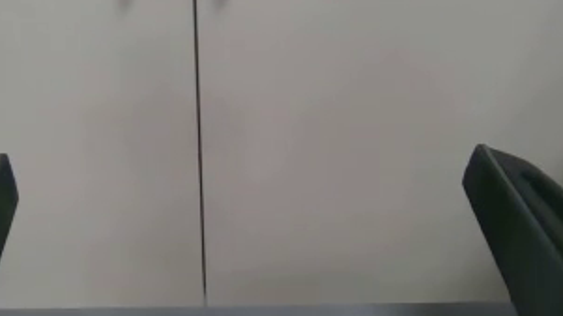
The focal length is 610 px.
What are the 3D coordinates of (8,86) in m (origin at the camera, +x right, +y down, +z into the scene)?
(-0.262, -0.068, 0.553)

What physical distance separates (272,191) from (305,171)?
0.045m

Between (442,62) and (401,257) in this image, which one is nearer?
(442,62)

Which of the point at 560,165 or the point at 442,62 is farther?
the point at 560,165

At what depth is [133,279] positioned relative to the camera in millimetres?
731

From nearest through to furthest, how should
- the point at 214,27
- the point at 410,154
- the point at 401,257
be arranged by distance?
1. the point at 214,27
2. the point at 410,154
3. the point at 401,257

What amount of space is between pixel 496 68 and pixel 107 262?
0.473m

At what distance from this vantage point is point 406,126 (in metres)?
0.635

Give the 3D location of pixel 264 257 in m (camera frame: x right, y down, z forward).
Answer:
(-0.023, 0.121, 0.732)

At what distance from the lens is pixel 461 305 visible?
0.893 m

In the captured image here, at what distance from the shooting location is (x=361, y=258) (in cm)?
75.1

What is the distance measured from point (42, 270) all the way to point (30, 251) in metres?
0.034

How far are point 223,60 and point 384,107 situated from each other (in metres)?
0.167

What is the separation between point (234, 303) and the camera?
0.777m

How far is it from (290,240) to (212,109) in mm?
205

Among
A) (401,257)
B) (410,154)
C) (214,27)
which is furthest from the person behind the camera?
(401,257)

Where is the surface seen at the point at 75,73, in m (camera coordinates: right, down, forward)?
(-0.195, -0.079, 0.555)

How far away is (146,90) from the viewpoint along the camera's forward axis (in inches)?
22.67

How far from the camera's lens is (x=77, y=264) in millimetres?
704

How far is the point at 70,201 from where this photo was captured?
644 mm

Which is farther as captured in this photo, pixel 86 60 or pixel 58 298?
pixel 58 298

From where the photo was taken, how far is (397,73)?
0.597 meters

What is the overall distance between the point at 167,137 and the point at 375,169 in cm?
22.4
